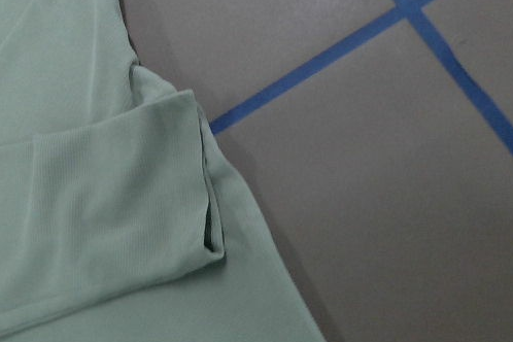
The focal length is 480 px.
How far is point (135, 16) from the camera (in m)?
0.36
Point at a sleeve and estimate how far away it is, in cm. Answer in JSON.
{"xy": [70, 219], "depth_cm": 33.6}
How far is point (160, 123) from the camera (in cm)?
31.8
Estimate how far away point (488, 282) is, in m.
0.25
